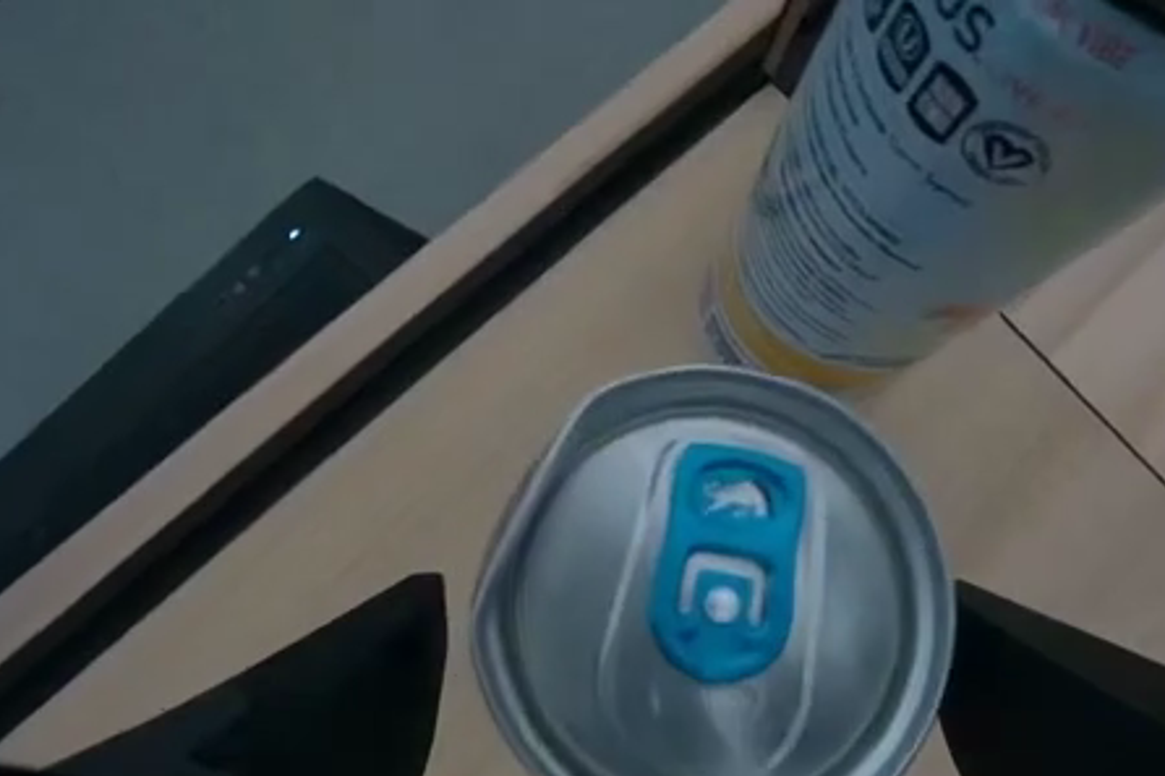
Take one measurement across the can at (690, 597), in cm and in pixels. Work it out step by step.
Actual size ≈ 4.7 cm
Edges: (524, 487), (917, 749)
Size in the image = √((917 - 524)² + (749 - 487)²) = 472 px
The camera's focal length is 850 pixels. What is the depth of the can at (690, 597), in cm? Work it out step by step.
Depth = focal length · actual size / size in the image = 850 · 4.7 / 472 = 8.5 cm
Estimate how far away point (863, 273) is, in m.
0.140
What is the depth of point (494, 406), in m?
0.220
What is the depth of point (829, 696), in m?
0.085
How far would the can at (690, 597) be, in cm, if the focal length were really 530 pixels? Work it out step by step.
Depth = focal length · actual size / size in the image = 530 · 4.7 / 472 = 5.3 cm
